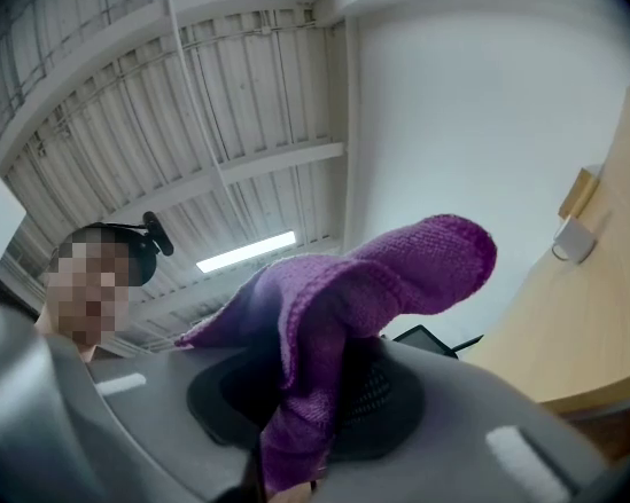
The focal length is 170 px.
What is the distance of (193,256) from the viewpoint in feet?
7.412

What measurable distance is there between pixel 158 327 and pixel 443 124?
551.9cm

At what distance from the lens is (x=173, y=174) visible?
4.702 feet

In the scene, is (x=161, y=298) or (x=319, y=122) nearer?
(x=319, y=122)

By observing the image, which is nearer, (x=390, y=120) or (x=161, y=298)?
(x=390, y=120)

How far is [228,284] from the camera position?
2.693 m

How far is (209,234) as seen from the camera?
212.6 centimetres

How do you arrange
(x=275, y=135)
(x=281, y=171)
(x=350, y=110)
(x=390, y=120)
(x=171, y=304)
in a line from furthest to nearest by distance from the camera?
(x=171, y=304), (x=281, y=171), (x=275, y=135), (x=350, y=110), (x=390, y=120)

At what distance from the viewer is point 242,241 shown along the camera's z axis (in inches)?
95.32

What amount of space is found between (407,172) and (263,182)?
60.88 inches

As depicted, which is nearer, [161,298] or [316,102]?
[316,102]

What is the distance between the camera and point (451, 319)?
1254 mm

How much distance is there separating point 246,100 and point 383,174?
149.6cm

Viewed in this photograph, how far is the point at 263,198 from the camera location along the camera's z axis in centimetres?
208.1

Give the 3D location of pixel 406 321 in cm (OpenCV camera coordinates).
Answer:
(113.7, 87.5, 194.3)

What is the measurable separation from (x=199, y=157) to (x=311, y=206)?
154.8 cm

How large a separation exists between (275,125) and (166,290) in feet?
10.290

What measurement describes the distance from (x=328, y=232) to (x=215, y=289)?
2.166m

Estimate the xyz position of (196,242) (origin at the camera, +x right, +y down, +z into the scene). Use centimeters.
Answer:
(-163.4, -11.8, 213.0)

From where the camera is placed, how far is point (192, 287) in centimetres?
266.0

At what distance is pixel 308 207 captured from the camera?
2442 millimetres

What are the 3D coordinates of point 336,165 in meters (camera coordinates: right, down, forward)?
(0.266, -1.043, 1.961)

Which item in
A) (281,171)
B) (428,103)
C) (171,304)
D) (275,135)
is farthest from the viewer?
(171,304)
